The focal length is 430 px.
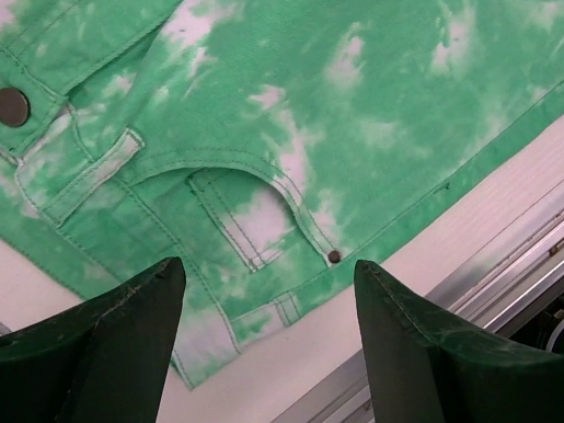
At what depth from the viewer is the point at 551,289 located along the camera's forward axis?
0.944 feet

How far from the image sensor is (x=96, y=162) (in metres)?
0.190

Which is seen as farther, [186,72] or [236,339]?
[236,339]

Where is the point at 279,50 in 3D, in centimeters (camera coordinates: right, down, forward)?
(-0.1, -7.5, 20.4)

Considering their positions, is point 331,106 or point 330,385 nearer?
point 331,106

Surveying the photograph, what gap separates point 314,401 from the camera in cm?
28.6

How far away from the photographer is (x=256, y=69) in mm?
201

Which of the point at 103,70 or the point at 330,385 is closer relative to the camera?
the point at 103,70

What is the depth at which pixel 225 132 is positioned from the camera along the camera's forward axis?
196 mm

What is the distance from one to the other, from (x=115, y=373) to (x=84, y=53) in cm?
16.4

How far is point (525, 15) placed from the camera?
239 millimetres

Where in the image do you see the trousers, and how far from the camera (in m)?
(324,87), 0.216 m

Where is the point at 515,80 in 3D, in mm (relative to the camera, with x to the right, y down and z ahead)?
(133, -74, 244)

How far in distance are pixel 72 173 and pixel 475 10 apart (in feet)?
0.721

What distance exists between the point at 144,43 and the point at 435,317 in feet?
0.593

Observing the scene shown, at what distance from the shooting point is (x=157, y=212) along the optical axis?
0.212 m

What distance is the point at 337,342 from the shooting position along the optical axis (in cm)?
27.6

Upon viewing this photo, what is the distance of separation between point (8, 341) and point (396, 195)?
0.659 feet
